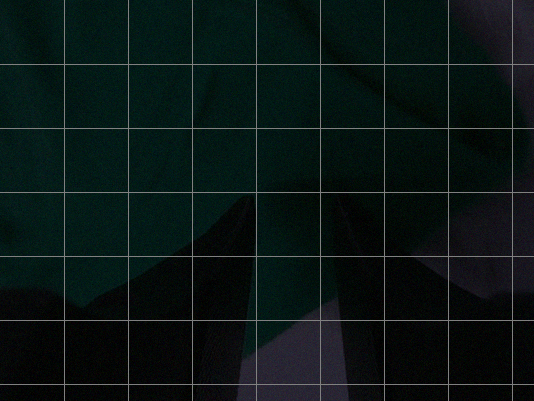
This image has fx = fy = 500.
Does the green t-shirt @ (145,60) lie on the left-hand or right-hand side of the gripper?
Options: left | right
left
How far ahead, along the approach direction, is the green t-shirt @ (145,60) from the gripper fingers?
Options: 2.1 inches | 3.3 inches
2.1 inches
